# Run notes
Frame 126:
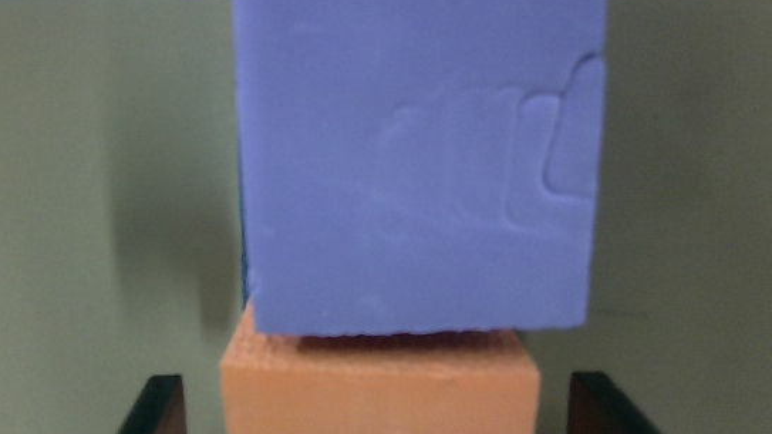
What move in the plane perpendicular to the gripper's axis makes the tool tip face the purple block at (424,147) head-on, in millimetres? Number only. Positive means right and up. (5, 61)
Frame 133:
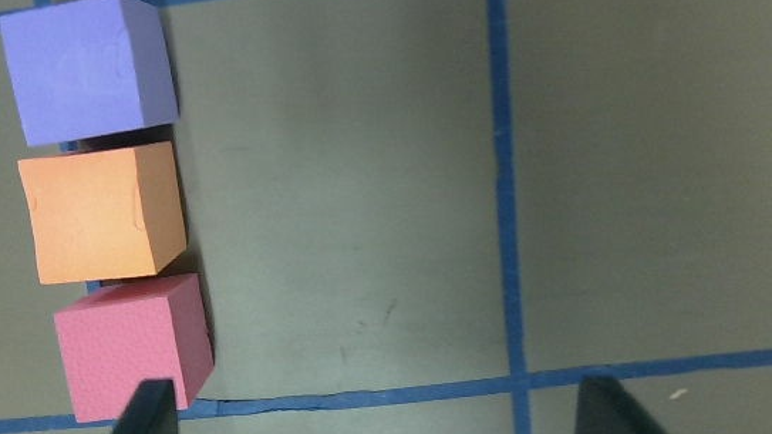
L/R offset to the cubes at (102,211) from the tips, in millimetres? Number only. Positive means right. -124
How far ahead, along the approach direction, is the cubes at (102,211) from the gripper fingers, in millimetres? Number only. 164
